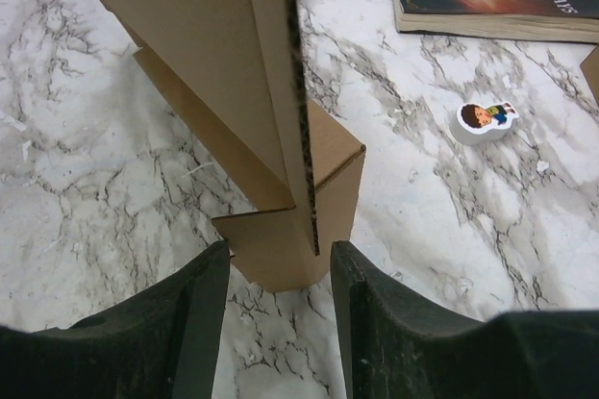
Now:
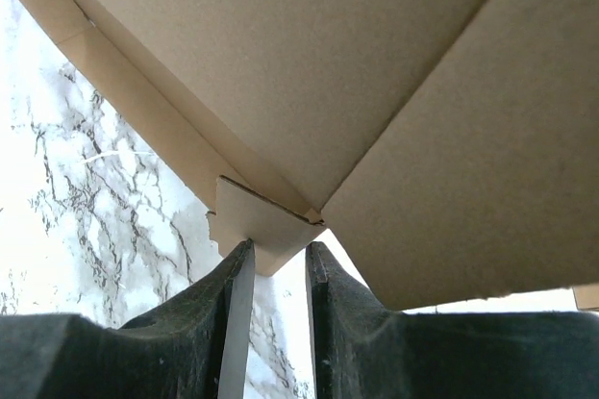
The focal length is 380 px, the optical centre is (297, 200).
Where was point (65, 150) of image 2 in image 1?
[175, 166]
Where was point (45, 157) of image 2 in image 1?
[162, 173]
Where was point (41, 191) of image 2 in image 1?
[162, 198]
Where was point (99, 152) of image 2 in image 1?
[199, 164]
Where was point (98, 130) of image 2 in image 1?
[196, 148]
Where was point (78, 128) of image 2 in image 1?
[182, 149]
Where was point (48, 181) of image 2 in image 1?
[166, 190]
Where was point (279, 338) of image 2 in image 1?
hidden
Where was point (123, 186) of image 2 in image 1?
[220, 187]
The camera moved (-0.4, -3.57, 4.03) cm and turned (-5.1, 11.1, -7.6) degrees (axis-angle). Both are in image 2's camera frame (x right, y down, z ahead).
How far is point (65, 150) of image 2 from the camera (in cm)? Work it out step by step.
Match in image 1: (175, 166)
Lens distortion: small
Corrected for the turn = (175, 166) rotated by (5.1, -11.1, 7.6) degrees = (94, 104)
Parallax in y = 104 − 150 = -46 px
Pixels from centre = 104 − 200 = -96 px
Depth = (focal length × move down − pixels from centre × move ahead) ÷ parallax = (380 × (-3.57) − (-96) × 4.03) ÷ (-46) = (-1356.6 − (-386.88)) ÷ (-46) = -969.72 ÷ (-46) = 21.1 cm
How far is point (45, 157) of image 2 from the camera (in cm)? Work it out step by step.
Match in image 1: (162, 173)
Lens distortion: small
Corrected for the turn = (162, 173) rotated by (5.1, -11.1, 7.6) degrees = (77, 110)
Parallax in y = 110 − 157 = -47 px
Pixels from centre = 110 − 200 = -90 px
Depth = (focal length × move down − pixels from centre × move ahead) ÷ parallax = (380 × (-3.57) − (-90) × 4.03) ÷ (-47) = (-1356.6 − (-362.7)) ÷ (-47) = -993.9 ÷ (-47) = 21.1 cm
